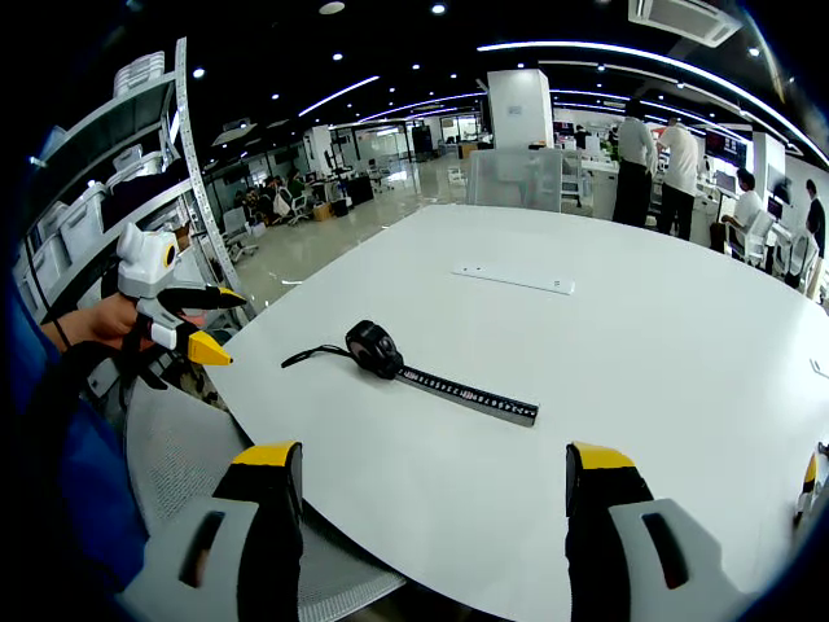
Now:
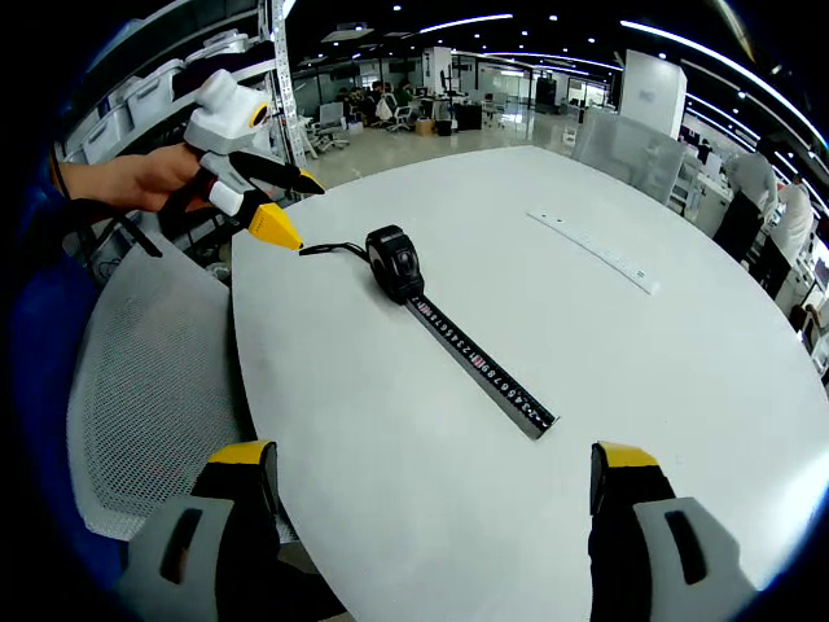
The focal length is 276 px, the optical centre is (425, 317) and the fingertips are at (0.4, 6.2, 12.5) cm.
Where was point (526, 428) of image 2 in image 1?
[521, 421]
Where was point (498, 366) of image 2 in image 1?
[483, 391]
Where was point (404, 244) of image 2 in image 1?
[381, 332]
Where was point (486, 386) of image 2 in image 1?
[481, 408]
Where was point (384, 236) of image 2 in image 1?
[362, 331]
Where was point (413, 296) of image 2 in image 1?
[398, 369]
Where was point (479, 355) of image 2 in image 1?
[467, 390]
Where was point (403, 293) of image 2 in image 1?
[391, 370]
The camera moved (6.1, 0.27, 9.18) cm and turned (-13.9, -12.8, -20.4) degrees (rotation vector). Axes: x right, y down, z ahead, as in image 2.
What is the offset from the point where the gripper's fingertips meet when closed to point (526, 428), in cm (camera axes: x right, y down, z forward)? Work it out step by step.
Same point in image 1: (521, 421)
Lens distortion: too large to triangulate
Depth by eye ≈ 23.5 cm
Right of the camera ≈ 9.6 cm
Down from the camera ≈ 10.5 cm
From the fingertips = (right, down, depth) - fingertips = (9.6, 10.5, 23.5) - (0.4, 6.2, 12.5) = (9.2, 4.3, 11.0) cm
Would closing now pinch that exact spot? no
